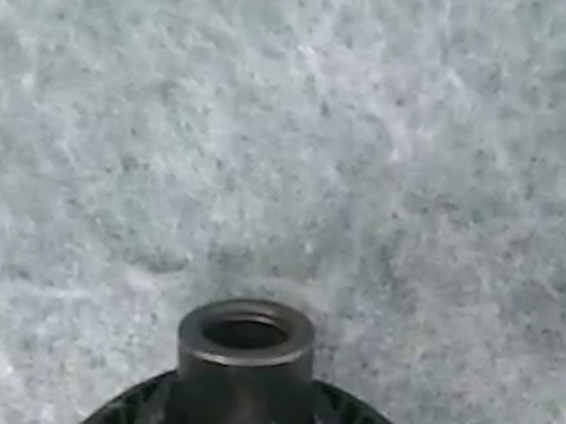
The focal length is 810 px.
pixel (451, 247) camera range	13.0 centimetres
range to pixel (412, 176)	12.8 centimetres
pixel (90, 119) depth (from camera)	12.5 centimetres
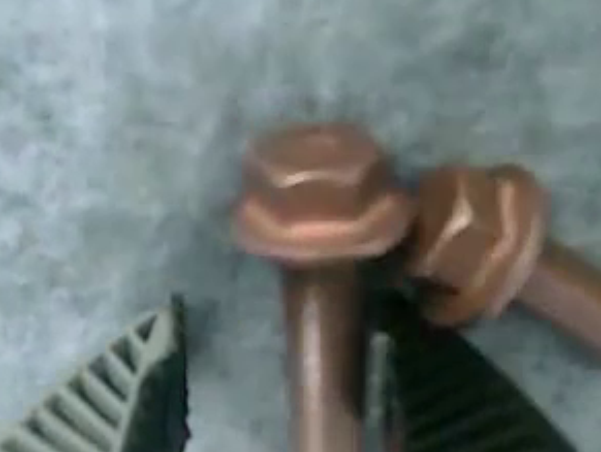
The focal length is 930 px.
pixel (15, 219) camera range	11.8 centimetres
range to pixel (281, 15)	11.0 centimetres
pixel (232, 442) depth (from camera)	13.2 centimetres
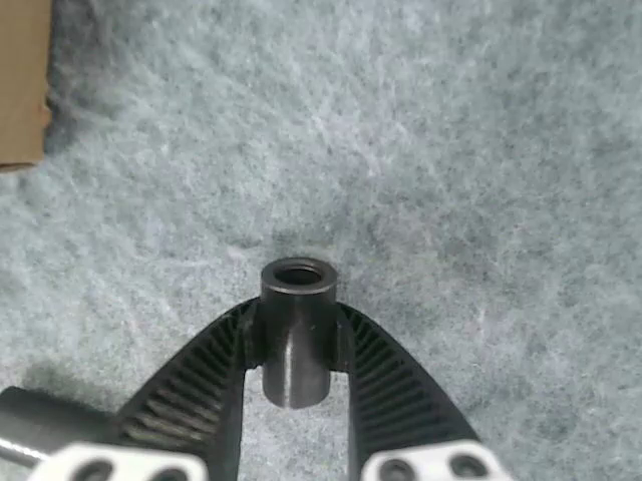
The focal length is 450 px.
pixel (86, 228) camera range	12.7 centimetres
range to pixel (313, 143)	12.5 centimetres
pixel (22, 351) depth (from camera)	13.4 centimetres
